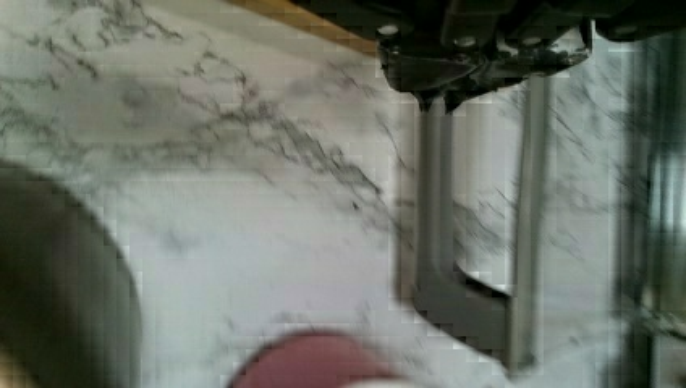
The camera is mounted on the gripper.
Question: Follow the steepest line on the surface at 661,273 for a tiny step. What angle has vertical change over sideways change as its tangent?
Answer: About 88°

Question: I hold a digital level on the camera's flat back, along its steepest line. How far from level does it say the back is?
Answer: About 22°

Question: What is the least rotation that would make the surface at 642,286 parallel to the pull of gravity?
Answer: About 18°

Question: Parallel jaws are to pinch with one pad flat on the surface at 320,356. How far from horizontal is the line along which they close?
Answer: About 4°

